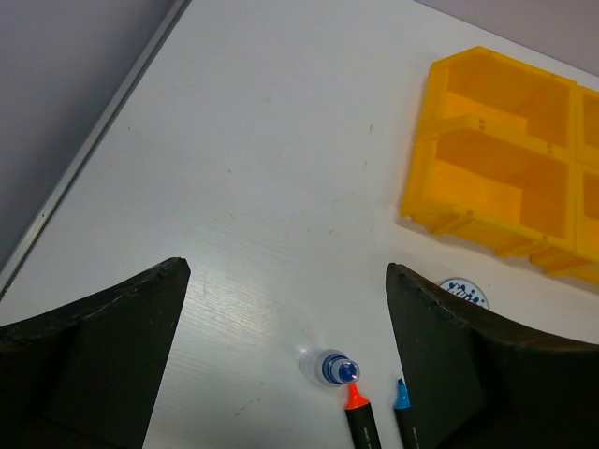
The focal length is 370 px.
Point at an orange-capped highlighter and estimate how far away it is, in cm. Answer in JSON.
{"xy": [358, 411], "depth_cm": 36.6}
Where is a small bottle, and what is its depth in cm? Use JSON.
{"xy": [328, 367], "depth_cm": 28.7}
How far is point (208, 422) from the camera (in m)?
0.355
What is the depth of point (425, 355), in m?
0.103
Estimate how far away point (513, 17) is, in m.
0.557
